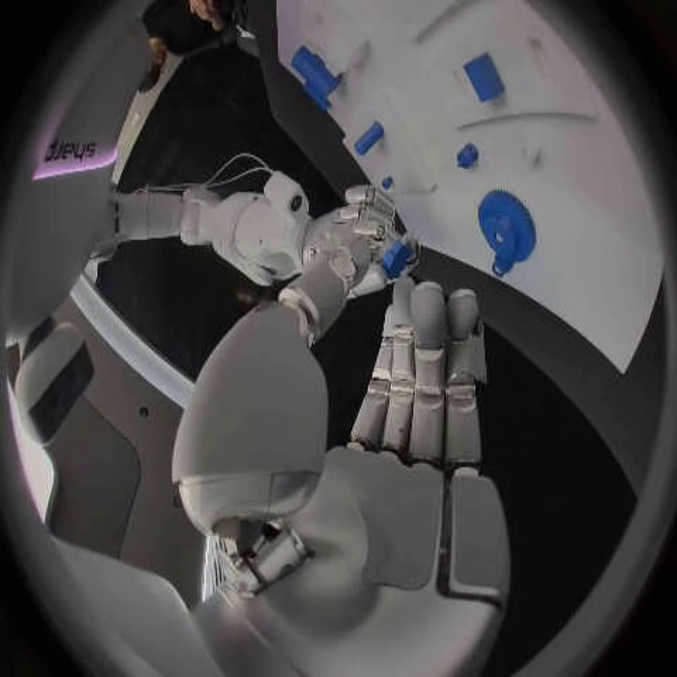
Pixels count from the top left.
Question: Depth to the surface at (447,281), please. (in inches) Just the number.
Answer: 15.5

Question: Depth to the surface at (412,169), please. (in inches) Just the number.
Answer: 7.4

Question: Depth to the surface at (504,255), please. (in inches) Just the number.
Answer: 5.4

